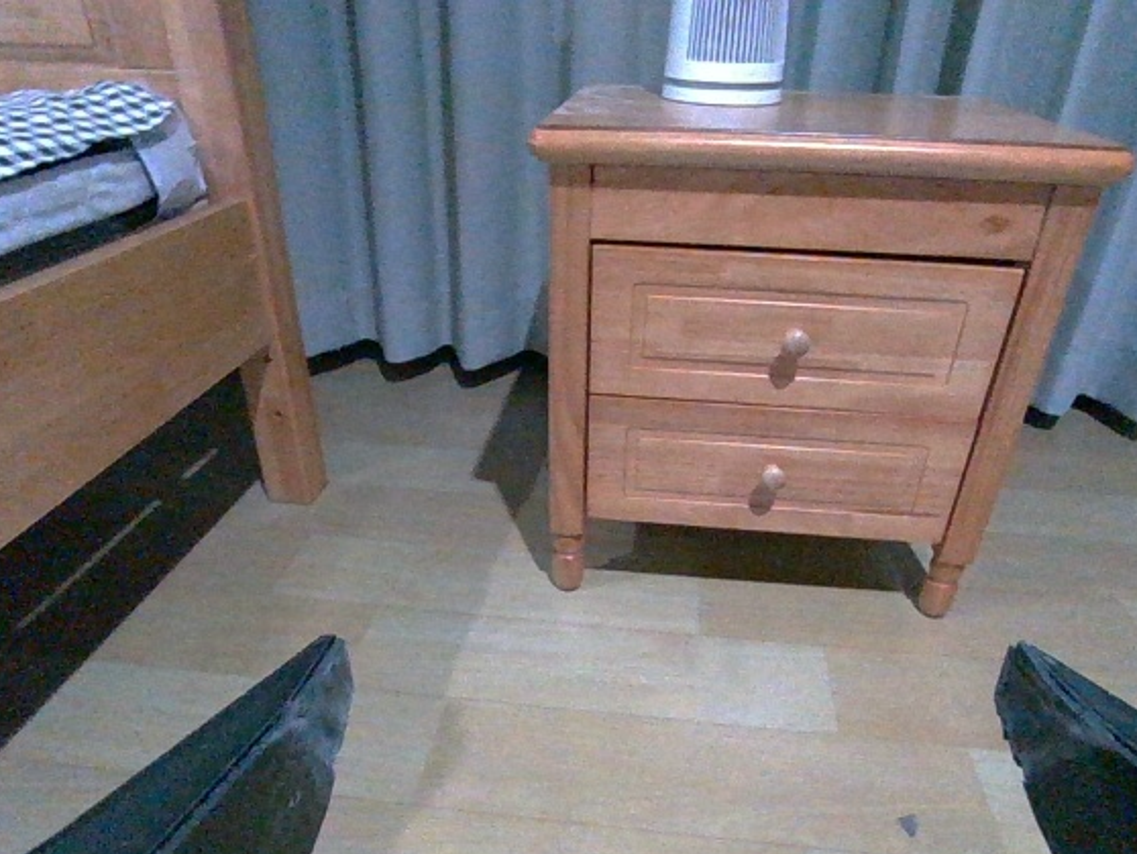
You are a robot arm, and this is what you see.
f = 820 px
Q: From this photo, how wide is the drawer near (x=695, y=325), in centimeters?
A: Just about 13.5 cm.
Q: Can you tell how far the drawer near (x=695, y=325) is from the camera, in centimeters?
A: 72.3 cm.
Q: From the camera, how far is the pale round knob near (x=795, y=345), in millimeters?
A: Around 718 mm.
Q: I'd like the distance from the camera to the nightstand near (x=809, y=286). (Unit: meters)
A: Estimated at 0.697 m.
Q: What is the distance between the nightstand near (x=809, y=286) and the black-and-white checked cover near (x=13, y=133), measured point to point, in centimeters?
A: They're about 63.6 cm apart.
